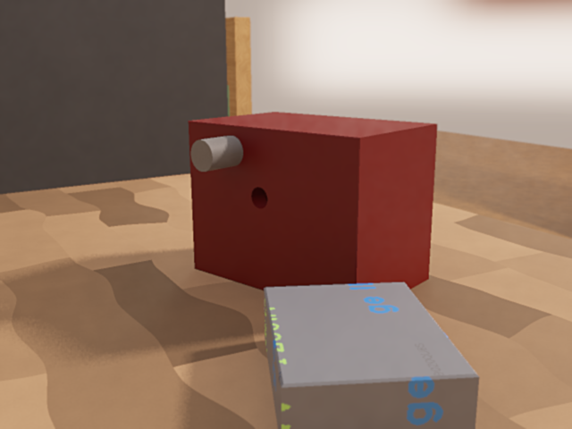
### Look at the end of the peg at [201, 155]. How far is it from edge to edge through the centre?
0.016 m

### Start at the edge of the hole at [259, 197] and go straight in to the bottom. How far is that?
0.010 m

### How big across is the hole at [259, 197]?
0.012 m

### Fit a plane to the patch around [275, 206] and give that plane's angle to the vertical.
0°

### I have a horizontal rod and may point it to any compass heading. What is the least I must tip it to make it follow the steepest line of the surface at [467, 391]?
90°

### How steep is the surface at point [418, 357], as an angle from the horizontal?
0°

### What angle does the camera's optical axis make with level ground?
14°

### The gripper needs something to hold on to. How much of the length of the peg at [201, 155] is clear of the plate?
0.022 m

